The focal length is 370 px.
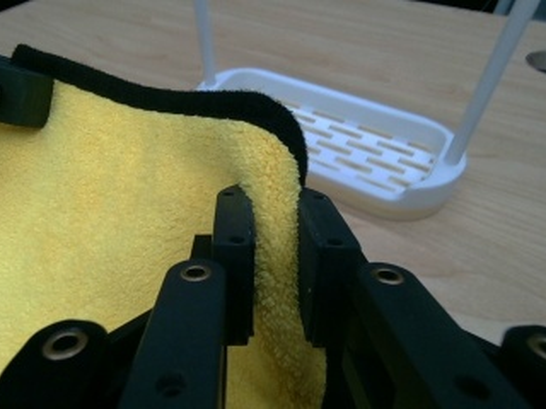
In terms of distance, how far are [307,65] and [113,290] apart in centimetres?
27.2

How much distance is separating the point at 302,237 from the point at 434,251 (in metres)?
0.126

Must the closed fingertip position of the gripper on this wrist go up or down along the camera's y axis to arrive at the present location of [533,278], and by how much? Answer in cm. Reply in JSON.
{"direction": "down", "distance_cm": 2.8}

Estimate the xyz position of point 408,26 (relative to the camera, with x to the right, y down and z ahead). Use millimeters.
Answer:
(133, -176, 377)

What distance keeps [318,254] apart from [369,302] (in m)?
0.014

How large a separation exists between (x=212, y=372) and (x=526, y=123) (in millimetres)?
293

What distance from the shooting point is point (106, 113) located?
13.8 centimetres

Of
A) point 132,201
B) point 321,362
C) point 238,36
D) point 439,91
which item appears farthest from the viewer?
point 238,36

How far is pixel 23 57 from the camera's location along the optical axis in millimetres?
147

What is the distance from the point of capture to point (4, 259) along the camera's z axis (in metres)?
0.118

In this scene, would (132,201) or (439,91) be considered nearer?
(132,201)

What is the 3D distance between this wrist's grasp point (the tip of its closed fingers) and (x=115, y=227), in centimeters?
4.9

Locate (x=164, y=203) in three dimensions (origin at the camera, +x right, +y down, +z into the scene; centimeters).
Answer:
(-3.3, 0.0, 10.9)

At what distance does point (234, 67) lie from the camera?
31.8 centimetres

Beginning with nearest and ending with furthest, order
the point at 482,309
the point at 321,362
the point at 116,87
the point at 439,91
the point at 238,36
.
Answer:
the point at 321,362 < the point at 116,87 < the point at 482,309 < the point at 439,91 < the point at 238,36

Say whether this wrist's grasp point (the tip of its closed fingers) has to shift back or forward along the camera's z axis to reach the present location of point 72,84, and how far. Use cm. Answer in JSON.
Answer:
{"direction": "forward", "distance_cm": 3.6}

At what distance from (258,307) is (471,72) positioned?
0.309m

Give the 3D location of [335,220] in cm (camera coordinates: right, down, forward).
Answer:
(1.4, 0.4, 8.7)

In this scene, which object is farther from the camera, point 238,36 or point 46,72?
point 238,36

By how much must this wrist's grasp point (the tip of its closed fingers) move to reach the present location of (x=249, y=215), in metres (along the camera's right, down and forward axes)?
(-0.004, -0.004, -0.026)

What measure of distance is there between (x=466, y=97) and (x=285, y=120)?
24.3 centimetres

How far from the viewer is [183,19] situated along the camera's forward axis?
39.1 centimetres

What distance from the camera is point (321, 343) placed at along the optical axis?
0.080 metres

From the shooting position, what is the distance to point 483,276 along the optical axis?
0.182m

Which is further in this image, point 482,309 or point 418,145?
point 418,145

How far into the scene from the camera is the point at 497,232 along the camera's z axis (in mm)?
200

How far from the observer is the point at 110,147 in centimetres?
13.1
